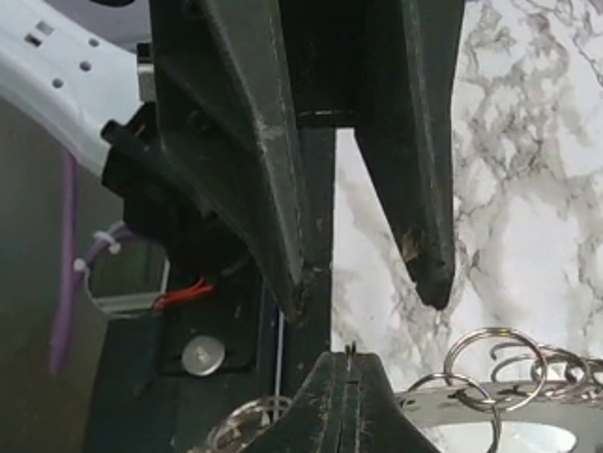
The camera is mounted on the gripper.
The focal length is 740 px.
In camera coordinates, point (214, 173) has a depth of 18.8 cm.
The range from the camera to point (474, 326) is 47.1 cm.
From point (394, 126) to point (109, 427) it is 38.4 cm.
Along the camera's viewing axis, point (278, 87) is 15.2 cm out.
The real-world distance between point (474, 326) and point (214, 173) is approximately 32.3 cm.
